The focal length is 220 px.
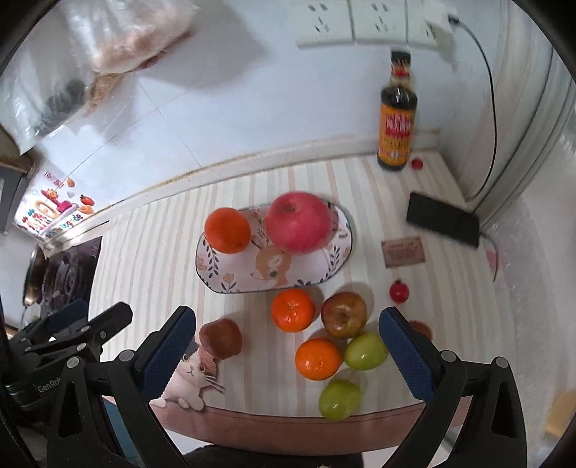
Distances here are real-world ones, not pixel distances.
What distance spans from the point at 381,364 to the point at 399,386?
0.154ft

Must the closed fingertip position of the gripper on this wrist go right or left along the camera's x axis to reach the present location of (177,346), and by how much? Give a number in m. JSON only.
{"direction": "left", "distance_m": 0.051}

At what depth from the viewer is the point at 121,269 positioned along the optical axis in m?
0.46

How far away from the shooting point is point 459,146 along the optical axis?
0.34 m

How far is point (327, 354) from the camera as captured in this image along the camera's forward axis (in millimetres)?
259

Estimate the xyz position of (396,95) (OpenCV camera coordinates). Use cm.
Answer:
(16.6, -22.5, 25.3)

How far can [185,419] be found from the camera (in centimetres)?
28.4

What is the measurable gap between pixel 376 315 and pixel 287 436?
235 mm

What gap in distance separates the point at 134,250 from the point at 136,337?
0.22 m

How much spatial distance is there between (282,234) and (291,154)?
0.21 meters

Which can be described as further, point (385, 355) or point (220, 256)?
point (220, 256)

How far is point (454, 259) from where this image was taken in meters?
0.30

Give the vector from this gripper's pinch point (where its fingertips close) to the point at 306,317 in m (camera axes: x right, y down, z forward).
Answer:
(0.026, 0.061, 0.159)

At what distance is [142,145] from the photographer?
1.209 ft

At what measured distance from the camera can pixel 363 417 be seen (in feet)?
0.79

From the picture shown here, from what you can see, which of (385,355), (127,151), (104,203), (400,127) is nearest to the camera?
(385,355)

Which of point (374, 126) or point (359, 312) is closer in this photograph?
point (359, 312)

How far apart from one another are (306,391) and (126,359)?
291 mm

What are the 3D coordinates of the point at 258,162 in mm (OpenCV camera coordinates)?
(-59, -172, 448)

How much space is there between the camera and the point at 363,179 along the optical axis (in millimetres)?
400

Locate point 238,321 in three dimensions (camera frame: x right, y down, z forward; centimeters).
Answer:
(-7.8, 12.5, 34.5)

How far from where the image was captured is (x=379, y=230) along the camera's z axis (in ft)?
1.16

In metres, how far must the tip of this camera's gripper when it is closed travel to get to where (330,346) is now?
0.17

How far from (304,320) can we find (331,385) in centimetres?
9.8

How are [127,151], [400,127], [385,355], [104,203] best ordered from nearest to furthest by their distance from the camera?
1. [385,355]
2. [400,127]
3. [127,151]
4. [104,203]

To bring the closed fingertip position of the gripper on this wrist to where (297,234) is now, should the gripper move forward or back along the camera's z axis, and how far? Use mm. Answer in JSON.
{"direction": "forward", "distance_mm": 172}

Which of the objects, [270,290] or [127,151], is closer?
[270,290]
